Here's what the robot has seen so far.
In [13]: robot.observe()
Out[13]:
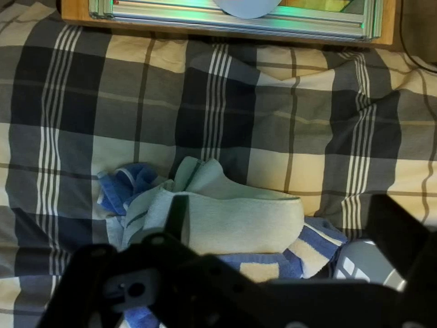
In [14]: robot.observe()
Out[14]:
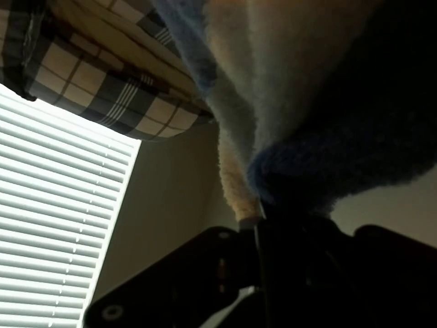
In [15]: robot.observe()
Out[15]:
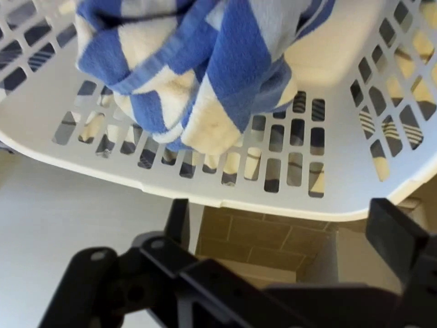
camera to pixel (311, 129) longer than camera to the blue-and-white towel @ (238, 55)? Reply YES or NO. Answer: YES.
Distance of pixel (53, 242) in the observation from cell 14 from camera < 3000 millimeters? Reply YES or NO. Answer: YES.
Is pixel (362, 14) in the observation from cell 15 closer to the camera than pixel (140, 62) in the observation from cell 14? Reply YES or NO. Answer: YES.
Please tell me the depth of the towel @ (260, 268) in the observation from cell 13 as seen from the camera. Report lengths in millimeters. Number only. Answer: 540
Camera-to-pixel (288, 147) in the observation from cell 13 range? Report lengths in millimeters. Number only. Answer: 636
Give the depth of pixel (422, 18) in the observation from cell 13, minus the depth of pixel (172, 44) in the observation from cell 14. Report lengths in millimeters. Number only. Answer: 393
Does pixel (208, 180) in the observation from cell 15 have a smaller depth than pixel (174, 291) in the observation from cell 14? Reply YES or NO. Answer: NO.
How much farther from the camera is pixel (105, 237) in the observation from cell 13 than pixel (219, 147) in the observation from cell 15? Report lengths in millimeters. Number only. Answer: 160
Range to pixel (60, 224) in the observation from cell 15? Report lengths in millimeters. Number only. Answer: 1289
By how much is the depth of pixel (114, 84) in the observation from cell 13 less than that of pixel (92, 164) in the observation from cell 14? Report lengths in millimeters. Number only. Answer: 769
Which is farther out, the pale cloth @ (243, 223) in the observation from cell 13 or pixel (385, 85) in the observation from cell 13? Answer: pixel (385, 85) in the observation from cell 13
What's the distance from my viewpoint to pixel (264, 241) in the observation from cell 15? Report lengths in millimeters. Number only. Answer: 1769
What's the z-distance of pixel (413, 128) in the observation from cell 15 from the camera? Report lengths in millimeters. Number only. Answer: 401
